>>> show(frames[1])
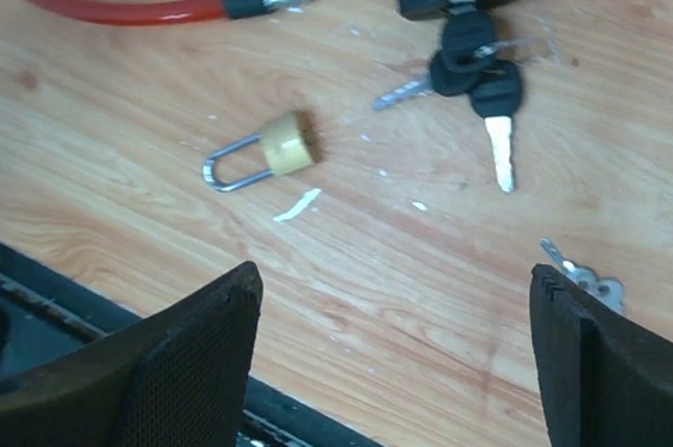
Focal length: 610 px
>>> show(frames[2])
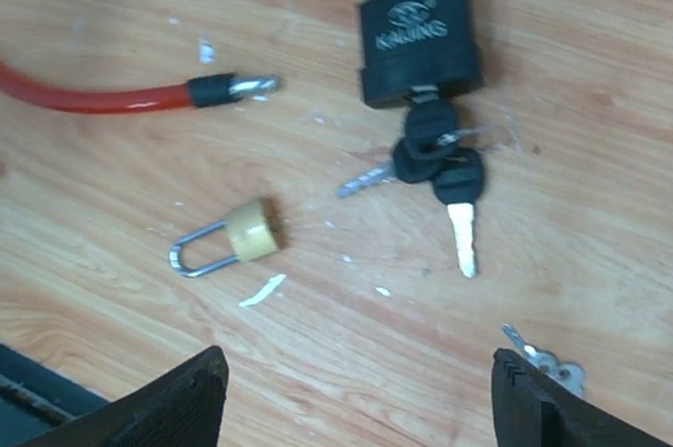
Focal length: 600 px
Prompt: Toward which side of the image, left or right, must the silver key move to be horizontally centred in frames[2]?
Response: Left.

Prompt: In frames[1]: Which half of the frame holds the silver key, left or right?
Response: Right.

